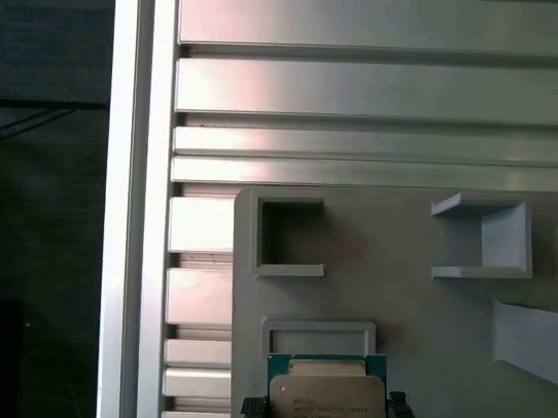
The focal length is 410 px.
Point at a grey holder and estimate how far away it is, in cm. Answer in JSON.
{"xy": [487, 225], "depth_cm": 21.5}
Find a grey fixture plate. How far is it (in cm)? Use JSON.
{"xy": [378, 241], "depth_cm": 22.2}
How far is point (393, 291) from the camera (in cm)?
22.1
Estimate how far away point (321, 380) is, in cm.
15.2
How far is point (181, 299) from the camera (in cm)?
22.9
